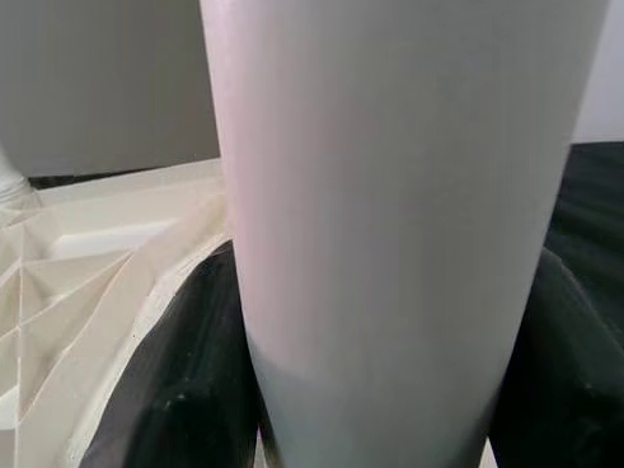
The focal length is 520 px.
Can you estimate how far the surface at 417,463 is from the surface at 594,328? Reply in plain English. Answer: I get 2.7cm.
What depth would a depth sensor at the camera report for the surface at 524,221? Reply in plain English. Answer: Its depth is about 5.3cm.
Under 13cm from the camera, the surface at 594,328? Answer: Yes
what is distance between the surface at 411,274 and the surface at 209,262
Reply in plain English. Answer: Roughly 3.5cm in a straight line.
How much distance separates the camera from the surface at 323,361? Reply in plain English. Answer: I'd say 5.7cm.
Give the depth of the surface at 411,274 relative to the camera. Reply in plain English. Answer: Maybe 5.2cm.
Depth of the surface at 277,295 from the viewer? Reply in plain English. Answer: It's 5.6cm away.
